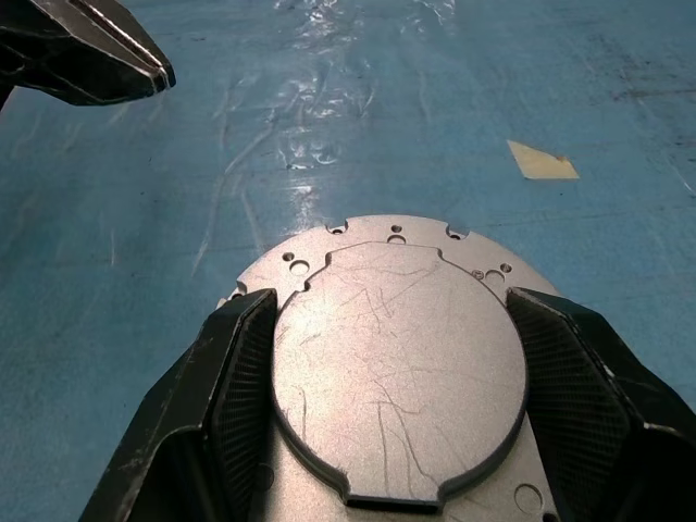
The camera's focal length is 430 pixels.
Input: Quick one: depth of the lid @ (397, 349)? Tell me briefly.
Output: Its depth is about 87 millimeters.
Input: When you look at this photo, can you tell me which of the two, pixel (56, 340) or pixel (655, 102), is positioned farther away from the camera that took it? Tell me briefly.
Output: Pixel (655, 102) is further.
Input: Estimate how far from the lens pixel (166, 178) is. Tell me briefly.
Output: It's about 196 millimeters away.
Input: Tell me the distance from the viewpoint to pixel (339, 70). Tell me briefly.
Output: It's about 251 millimeters away.
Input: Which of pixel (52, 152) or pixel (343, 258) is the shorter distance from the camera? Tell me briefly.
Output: It's pixel (343, 258).
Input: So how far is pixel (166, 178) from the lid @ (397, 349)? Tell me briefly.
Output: 154 millimeters or so.
